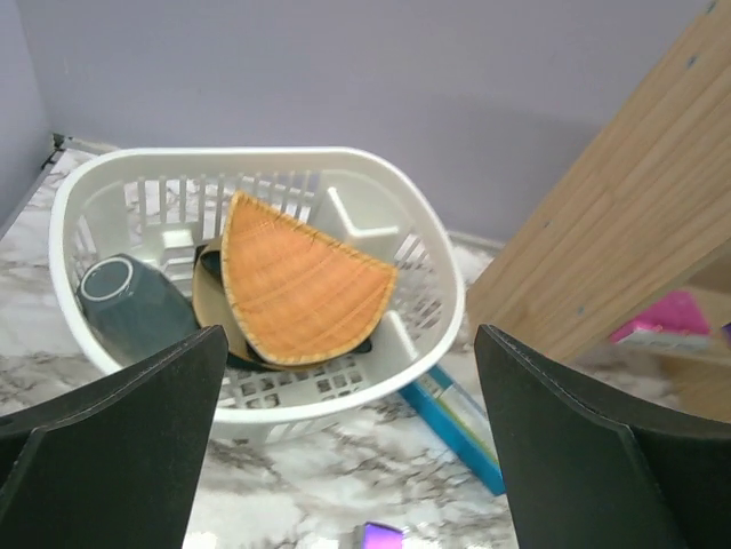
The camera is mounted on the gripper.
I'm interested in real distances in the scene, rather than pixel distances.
the point at column 284, row 315 to the point at column 73, row 271 dist:
20.9 centimeters
the point at column 219, row 31 observed depth:
56.5 centimeters
distance from camera to the point at column 482, row 261:
80.9 centimeters
the point at column 73, row 271 depth from viewpoint:
38.9 centimeters
measured depth of the point at column 284, row 315:
51.0 centimeters
depth to the point at column 330, row 110:
65.1 centimeters
